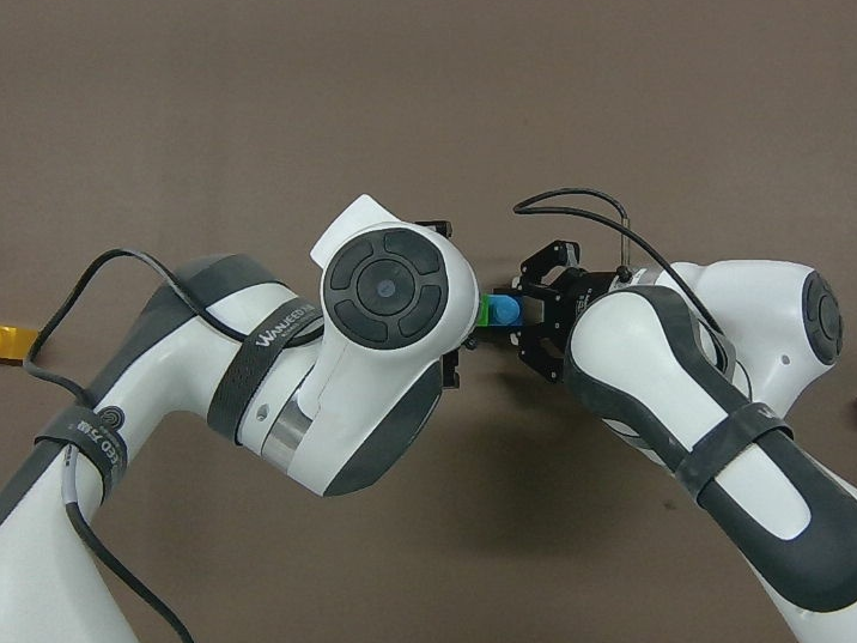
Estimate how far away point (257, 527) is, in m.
0.834
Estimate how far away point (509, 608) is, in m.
0.820
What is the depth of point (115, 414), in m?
0.440
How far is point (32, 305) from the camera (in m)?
0.847
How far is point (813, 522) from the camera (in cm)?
41.3
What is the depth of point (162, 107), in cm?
88.0
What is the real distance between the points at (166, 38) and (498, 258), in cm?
43.1
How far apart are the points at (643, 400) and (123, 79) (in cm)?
69.7
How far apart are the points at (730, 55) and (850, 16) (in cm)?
13.8
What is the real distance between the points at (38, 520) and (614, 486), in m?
0.562
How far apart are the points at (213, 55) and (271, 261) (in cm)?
23.4
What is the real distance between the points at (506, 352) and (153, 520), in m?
0.393
